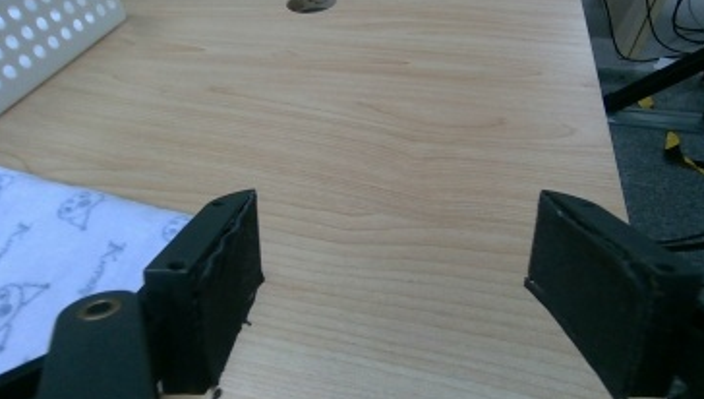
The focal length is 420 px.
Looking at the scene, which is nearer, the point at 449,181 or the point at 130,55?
the point at 449,181

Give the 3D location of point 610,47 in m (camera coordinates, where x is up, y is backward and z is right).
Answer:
(0.510, -1.374, 0.866)

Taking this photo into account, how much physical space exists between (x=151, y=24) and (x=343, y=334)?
1.200 feet

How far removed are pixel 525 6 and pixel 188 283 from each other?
1.311 feet

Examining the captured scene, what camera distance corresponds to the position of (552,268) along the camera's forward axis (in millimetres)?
88

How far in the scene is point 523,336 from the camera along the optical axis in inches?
6.85

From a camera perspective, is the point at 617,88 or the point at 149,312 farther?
the point at 617,88

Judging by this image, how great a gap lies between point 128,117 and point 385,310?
235mm

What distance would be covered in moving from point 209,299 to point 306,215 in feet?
0.51

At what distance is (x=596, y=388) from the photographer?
0.16 m

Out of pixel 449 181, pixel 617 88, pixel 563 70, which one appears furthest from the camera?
pixel 617 88

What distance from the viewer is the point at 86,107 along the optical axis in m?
0.31

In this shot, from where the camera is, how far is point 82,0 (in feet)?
1.17

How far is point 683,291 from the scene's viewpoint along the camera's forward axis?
0.204 ft

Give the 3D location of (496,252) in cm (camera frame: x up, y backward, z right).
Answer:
(-2.6, -20.2, 6.9)

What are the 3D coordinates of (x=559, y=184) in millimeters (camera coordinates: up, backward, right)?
(8, -227, 114)

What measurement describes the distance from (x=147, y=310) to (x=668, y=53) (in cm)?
162.9

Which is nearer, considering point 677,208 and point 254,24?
point 254,24

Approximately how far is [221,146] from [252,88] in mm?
65

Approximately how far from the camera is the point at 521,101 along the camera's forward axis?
0.914 feet

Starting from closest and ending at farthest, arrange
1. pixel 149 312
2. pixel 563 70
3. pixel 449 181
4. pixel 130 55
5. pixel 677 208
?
1. pixel 149 312
2. pixel 449 181
3. pixel 563 70
4. pixel 130 55
5. pixel 677 208

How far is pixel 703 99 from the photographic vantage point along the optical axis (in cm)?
117.6

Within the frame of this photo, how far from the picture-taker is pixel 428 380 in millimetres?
166
